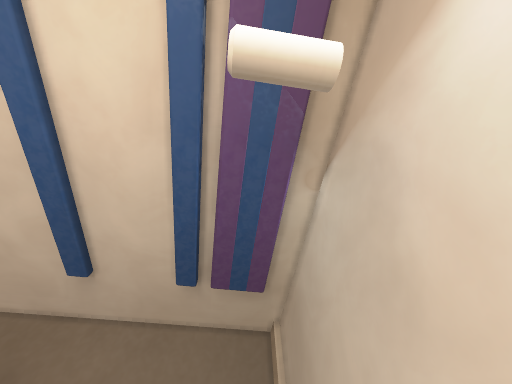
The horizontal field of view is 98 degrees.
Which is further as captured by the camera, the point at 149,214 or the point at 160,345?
the point at 160,345

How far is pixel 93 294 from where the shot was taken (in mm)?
1391

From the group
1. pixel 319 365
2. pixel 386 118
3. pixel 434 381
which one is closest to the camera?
pixel 434 381

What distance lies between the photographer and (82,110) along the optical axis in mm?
891

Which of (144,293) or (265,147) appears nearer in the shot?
(265,147)

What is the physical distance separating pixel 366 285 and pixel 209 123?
79.3 cm

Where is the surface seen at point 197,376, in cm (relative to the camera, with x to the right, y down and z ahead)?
(-34.0, 107.3, 130.2)

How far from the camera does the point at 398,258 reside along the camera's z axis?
1.679 feet

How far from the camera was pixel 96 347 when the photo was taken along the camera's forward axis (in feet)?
4.46

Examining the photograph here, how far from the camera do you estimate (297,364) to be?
3.552 ft

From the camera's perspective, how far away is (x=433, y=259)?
0.42m

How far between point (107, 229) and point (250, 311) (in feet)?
3.28

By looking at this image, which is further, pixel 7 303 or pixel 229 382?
pixel 7 303

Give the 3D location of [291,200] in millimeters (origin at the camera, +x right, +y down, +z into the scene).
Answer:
(173, 42, 1093)

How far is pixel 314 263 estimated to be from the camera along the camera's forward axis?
3.348 ft

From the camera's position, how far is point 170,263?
1277 mm

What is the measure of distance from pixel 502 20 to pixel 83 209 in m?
1.49

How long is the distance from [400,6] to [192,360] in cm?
188.7

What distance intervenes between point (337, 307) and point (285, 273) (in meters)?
0.58

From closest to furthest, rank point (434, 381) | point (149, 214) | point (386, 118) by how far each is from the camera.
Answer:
point (434, 381), point (386, 118), point (149, 214)

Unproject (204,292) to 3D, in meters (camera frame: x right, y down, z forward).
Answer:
(-0.321, 0.625, 1.393)

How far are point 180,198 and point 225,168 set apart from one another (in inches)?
10.23

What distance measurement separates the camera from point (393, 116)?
59.0 centimetres
